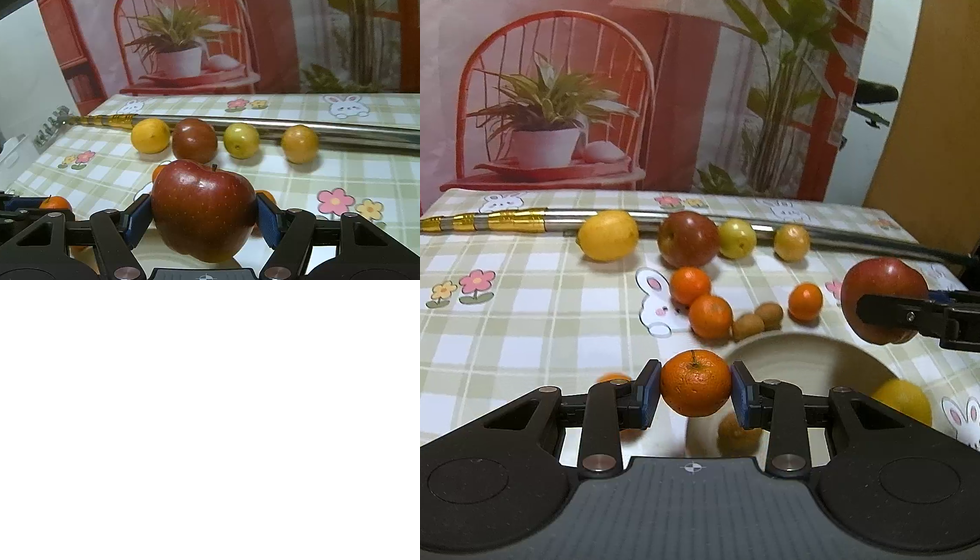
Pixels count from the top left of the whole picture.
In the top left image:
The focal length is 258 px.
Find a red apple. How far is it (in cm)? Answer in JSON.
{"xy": [204, 213], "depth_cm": 11.3}
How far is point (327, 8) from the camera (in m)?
0.501
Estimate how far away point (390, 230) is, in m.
0.187
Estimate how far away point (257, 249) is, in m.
0.222
